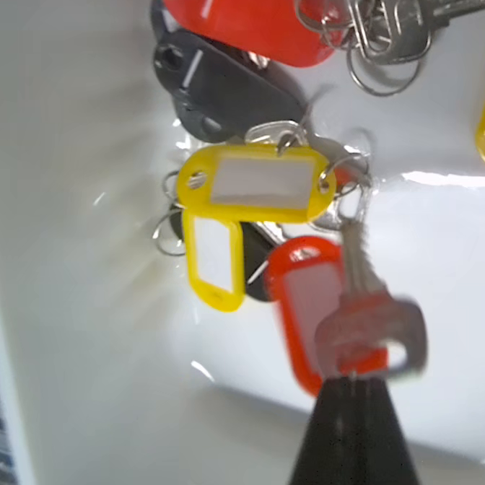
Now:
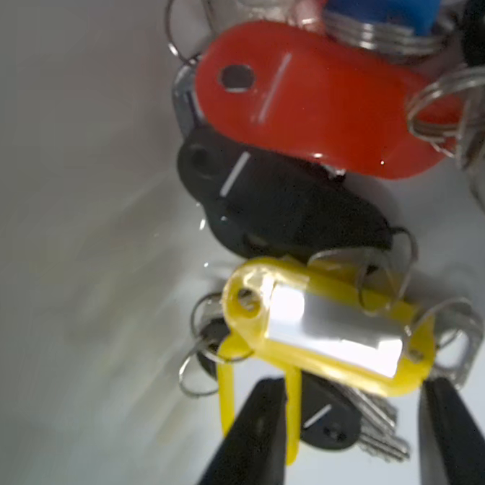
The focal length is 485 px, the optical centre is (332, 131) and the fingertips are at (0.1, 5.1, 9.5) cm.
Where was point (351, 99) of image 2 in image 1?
[262, 1]
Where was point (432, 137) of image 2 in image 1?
[317, 29]
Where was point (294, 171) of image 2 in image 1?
[233, 64]
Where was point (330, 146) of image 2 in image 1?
[252, 38]
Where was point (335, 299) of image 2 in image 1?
[262, 158]
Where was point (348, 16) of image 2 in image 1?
out of view
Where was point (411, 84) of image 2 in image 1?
out of view
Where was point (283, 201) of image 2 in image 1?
[228, 89]
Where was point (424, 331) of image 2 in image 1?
[330, 180]
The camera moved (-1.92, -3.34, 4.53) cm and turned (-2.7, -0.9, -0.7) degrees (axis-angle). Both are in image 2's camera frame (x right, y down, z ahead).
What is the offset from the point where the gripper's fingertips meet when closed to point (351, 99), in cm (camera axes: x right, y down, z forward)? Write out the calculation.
In image 1: (262, 1)
Lens distortion: small, but non-square pixels can throw off triangulation
Depth ≈ 7.9 cm
Right of the camera = (x − centre x) × depth / focal length = (351 − 332) × 7.9 / 485 = 0.3 cm
Down from the camera = (y − centre y) × depth / focal length = (99 − 131) × 7.9 / 485 = -0.5 cm
Offset = (right, down, depth) − fingertips = (0.3, -0.5, 7.9) − (0.1, 5.1, 9.5) = (0.2, -5.6, -1.6) cm
Between the fingers? no
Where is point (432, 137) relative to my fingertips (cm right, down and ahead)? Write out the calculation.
In image 1: (317, 29)
Lens distortion: small
Corrected for the turn = (317, 29) rotated by (2.7, 0.9, 0.7) degrees = (326, 5)
Parallax in y = 5 − 137 = -132 px
Pixels from centre = 5 − 131 = -126 px
Depth = (focal length × move down − pixels from centre × move ahead) / parallax = (485 × (-3.34) − (-126) × 4.53) / (-132) = (-1619.9 − (-570.78)) / (-132) = -1049.12 / (-132) = 7.9 cm
Right of the camera = (x − centre x) × depth / focal length = (432 − 332) × 7.9 / 485 = 1.6 cm
Down from the camera = (y − centre y) × depth / focal length = (137 − 131) × 7.9 / 485 = 0.1 cm
Offset = (right, down, depth) − fingertips = (1.6, 0.1, 7.9) − (0.1, 5.1, 9.5) = (1.5, -5.0, -1.6) cm
Between the fingers? no
